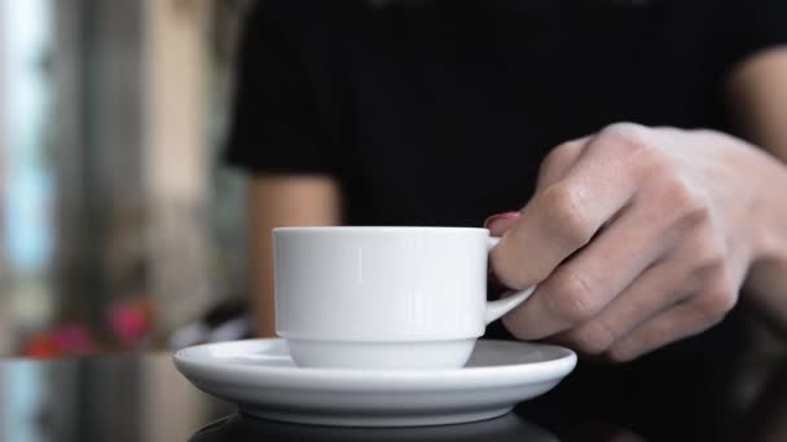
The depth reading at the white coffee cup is 54 cm.
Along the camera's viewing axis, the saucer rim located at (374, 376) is 48 cm out.
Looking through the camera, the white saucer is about 48 cm away.
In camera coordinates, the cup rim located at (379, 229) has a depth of 53 cm.
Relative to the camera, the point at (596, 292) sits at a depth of 59 cm.
